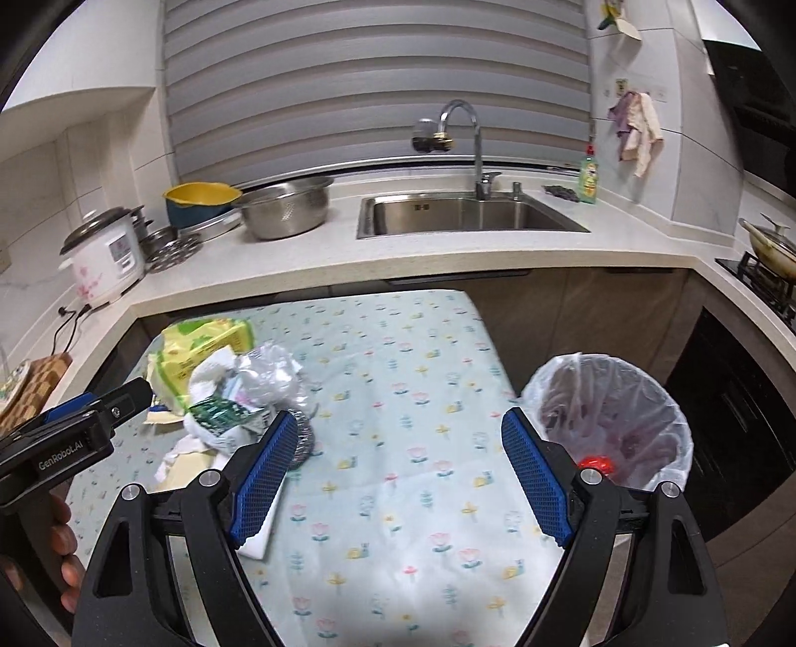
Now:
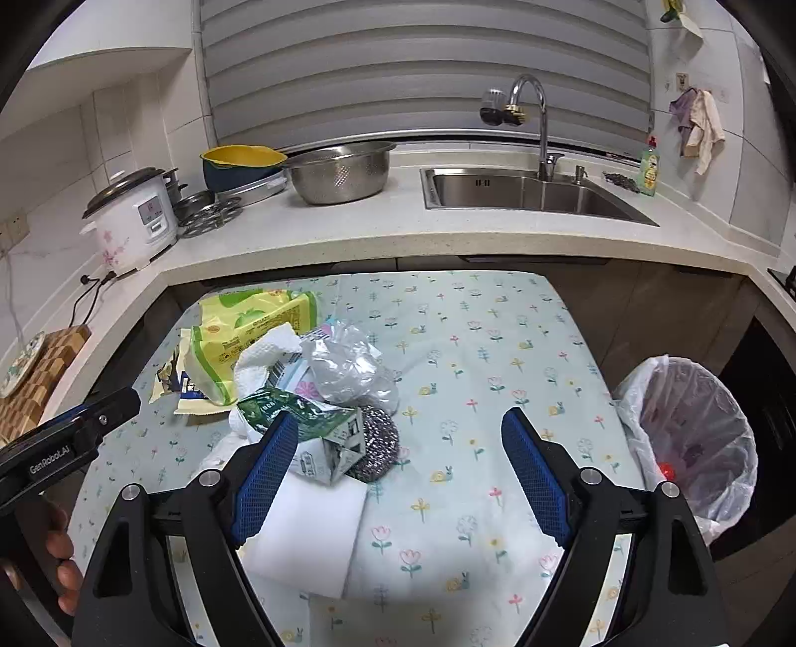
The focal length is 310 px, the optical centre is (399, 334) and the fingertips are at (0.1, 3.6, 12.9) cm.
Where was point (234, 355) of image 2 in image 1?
[189, 373]
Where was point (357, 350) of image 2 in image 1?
[278, 363]
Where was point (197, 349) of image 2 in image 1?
[160, 369]
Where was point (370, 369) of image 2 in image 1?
[286, 378]
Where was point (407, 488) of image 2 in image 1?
[320, 474]
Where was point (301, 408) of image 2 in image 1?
[236, 411]
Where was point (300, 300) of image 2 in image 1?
[239, 326]
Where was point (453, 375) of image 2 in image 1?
[364, 383]
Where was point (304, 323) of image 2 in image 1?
[244, 346]
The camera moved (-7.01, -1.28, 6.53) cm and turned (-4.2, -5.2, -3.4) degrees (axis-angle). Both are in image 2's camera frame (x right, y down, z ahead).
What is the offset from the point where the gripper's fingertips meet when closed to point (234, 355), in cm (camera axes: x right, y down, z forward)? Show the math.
Match in image 1: (189, 373)
Lens distortion: too large to triangulate
Depth by eye ≈ 30.3 cm
Right of the camera ≈ -18.1 cm
Down from the camera ≈ 2.2 cm
Offset = (right, down, depth) - fingertips = (-18.1, 2.2, 30.3) - (0.1, 3.6, 12.9) = (-18.2, -1.4, 17.4) cm
Would the fingertips close on that exact spot? no
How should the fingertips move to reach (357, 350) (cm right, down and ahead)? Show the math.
Match in image 1: (278, 363)
Lens distortion: too large to triangulate
Depth by eye ≈ 27.9 cm
Right of the camera = (x - centre x) * depth / focal length = (357 - 399) * 27.9 / 310 = -3.8 cm
Down from the camera = (y - centre y) * depth / focal length = (350 - 334) * 27.9 / 310 = 1.4 cm
Offset = (right, down, depth) - fingertips = (-3.8, 1.4, 27.9) - (0.1, 3.6, 12.9) = (-3.9, -2.2, 15.0) cm
Would the fingertips close on that exact spot? no
